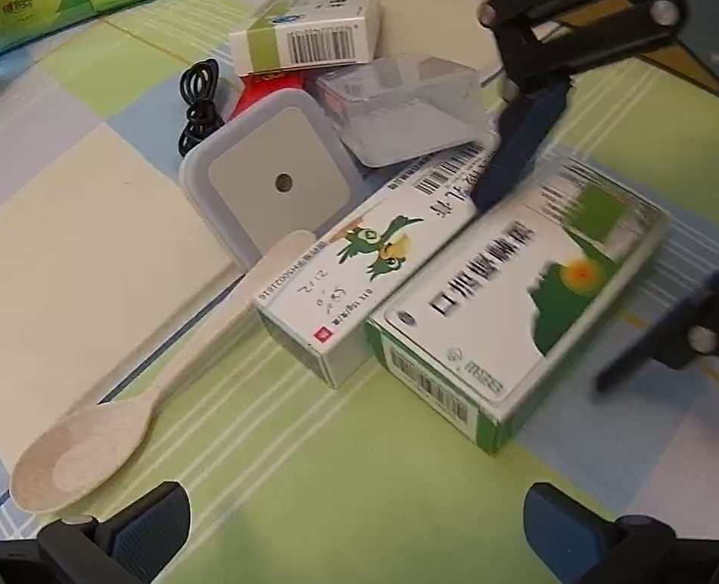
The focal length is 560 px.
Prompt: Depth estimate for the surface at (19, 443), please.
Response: 0.199 meters

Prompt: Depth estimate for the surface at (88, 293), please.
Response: 0.240 meters

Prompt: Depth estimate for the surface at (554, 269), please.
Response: 0.183 meters

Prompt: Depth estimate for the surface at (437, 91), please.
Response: 0.238 meters

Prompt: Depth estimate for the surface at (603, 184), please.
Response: 0.202 meters

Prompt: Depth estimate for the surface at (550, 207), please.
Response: 0.199 meters

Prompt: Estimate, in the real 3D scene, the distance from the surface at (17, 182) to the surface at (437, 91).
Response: 0.254 meters

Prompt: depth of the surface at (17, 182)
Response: 0.300 meters

